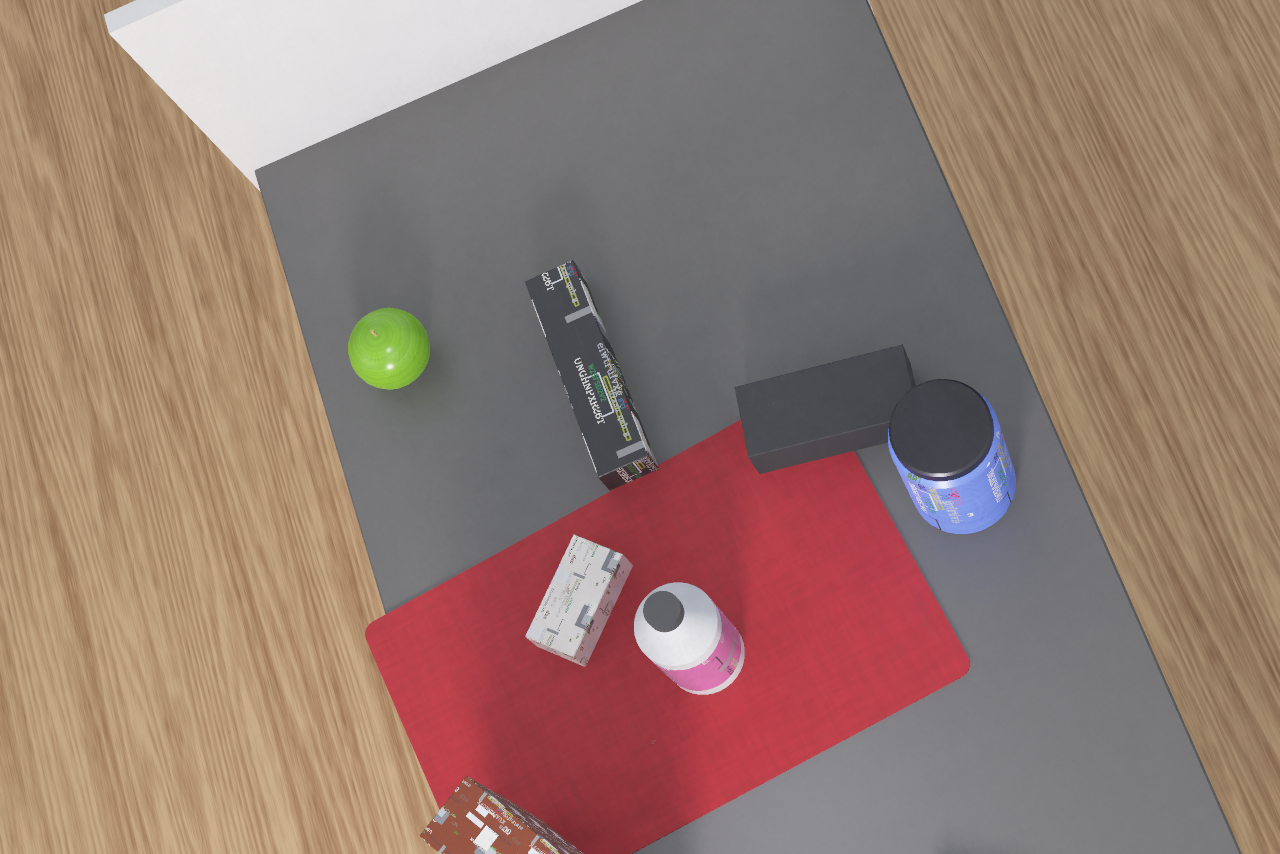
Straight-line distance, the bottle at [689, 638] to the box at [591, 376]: 0.29 metres.
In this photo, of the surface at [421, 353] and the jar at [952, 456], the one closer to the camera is the jar at [952, 456].
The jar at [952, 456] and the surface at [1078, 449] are 1.09 metres apart.
